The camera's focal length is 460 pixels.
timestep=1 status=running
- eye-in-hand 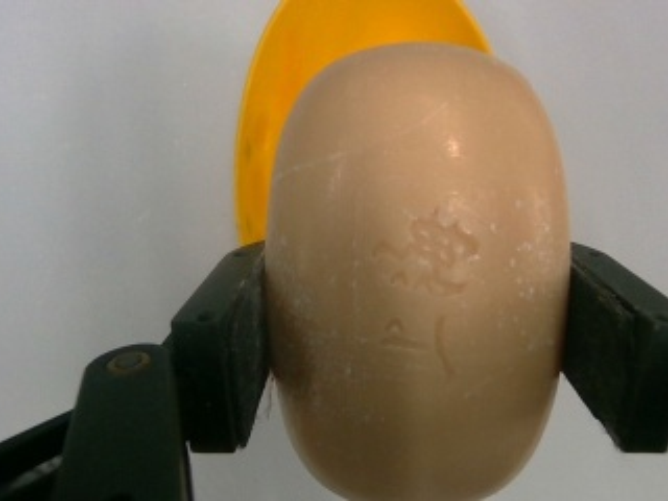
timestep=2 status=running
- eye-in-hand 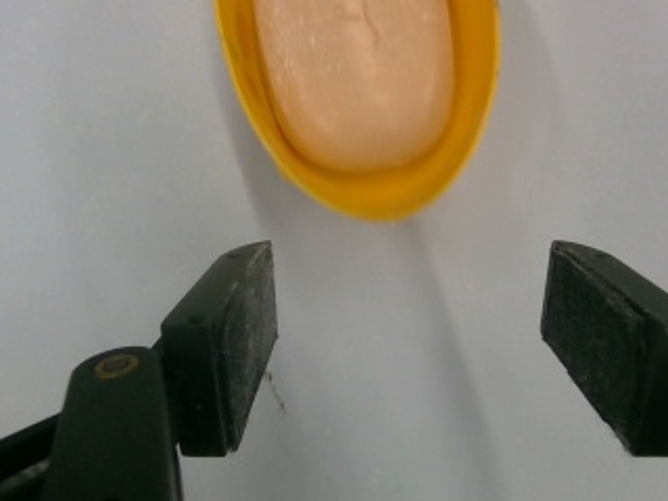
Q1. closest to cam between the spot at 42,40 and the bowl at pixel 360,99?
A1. the bowl at pixel 360,99

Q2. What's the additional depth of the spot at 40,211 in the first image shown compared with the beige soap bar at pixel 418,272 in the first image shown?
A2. 0.108 m

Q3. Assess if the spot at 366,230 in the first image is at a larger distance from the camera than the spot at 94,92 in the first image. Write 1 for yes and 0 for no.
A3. 0

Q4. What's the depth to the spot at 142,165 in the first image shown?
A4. 0.178 m

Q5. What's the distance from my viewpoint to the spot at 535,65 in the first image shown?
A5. 0.176 m

